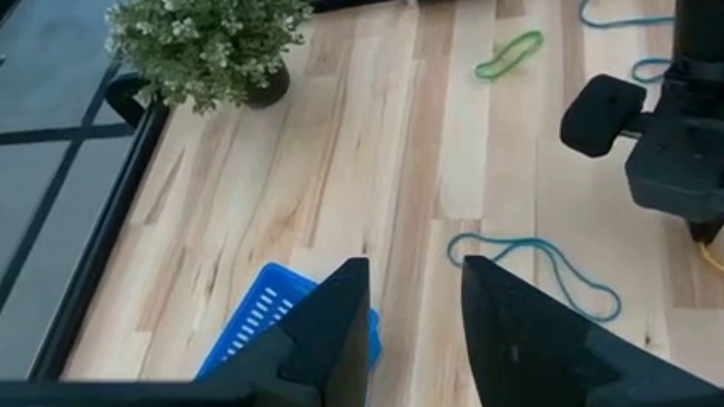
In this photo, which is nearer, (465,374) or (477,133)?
(465,374)

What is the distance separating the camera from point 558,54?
0.520 m

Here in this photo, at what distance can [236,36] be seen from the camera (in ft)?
1.633

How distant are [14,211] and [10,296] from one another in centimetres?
39.4

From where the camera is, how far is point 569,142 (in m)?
0.390

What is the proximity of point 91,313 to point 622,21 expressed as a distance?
60.8cm

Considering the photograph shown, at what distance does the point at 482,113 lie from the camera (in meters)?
0.519

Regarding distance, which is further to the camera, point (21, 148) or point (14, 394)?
point (21, 148)

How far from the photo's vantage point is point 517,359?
78mm

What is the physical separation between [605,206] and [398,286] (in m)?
0.180

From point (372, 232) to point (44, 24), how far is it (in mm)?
2996

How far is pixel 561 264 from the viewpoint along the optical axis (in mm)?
422

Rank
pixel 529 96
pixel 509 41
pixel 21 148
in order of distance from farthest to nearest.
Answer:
pixel 21 148
pixel 509 41
pixel 529 96

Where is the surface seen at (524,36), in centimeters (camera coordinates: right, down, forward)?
(16.6, -17.1, 54.8)

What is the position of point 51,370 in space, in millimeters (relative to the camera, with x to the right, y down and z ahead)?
(-304, 164, 540)

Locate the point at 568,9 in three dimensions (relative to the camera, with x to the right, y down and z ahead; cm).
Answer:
(21.0, -19.8, 54.4)

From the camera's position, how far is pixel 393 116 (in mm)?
557

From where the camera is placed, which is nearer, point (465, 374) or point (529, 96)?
point (465, 374)

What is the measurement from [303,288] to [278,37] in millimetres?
239

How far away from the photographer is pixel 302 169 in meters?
0.567

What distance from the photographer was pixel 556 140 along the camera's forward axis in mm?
476

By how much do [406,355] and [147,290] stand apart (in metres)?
0.287

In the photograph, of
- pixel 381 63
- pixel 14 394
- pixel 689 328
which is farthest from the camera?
pixel 381 63
